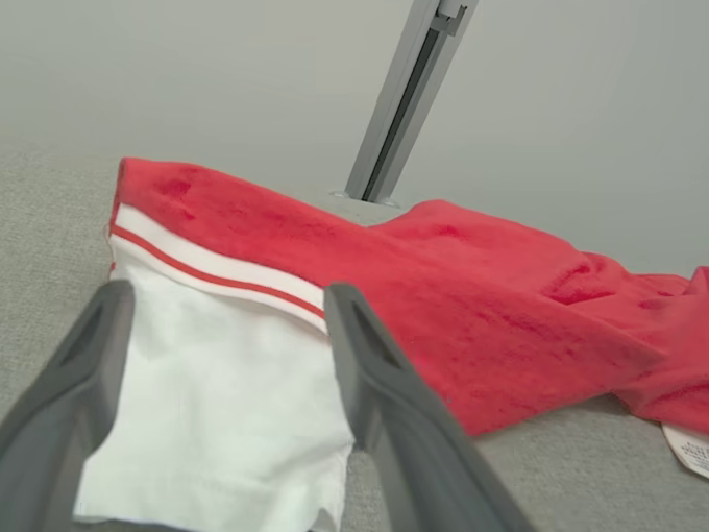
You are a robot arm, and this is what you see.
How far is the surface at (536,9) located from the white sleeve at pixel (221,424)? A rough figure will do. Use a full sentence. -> The straight-line distance between the surface at (536,9) and the white sleeve at pixel (221,424) is 66 cm.
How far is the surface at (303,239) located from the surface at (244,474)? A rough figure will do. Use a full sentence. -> The straight-line distance between the surface at (303,239) and the surface at (244,474) is 10 cm.
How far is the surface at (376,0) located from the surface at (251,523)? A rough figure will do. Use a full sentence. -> The straight-line distance between the surface at (376,0) and the surface at (251,523) is 61 cm.
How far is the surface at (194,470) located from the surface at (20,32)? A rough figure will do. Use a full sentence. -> The straight-line distance between the surface at (194,470) and the surface at (20,32) is 62 cm.
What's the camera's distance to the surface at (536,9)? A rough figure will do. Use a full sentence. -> Looking through the camera, the surface at (536,9) is about 65 cm away.
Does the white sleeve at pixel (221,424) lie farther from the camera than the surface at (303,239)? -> no
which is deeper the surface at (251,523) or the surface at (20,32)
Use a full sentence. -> Given the surface at (251,523) and the surface at (20,32), the farther one from the lens is the surface at (20,32).
